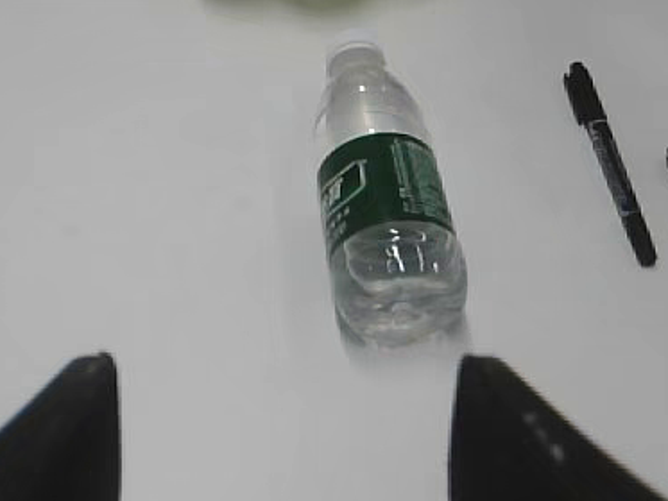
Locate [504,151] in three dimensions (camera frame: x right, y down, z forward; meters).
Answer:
(0.093, -0.055, 0.492)

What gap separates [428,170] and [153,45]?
0.215 m

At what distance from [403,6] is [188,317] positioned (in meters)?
0.268

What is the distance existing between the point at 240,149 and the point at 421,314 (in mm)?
147

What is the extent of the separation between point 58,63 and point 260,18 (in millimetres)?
130

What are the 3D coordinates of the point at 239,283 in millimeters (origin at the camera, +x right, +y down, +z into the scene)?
(-46, 16, 428)

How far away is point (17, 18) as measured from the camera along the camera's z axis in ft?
1.765

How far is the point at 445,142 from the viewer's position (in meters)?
0.494

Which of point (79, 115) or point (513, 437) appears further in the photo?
point (79, 115)

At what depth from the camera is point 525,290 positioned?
43.6 centimetres

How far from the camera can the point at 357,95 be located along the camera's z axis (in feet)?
1.436

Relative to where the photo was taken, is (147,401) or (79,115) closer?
(147,401)

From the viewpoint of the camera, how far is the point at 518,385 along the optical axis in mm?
111

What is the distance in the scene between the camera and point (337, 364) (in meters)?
0.405

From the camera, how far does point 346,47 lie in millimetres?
475

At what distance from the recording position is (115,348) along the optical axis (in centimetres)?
40.2

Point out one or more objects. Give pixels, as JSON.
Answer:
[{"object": "water bottle", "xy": [389, 217]}]

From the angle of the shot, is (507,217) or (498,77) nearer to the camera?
(507,217)
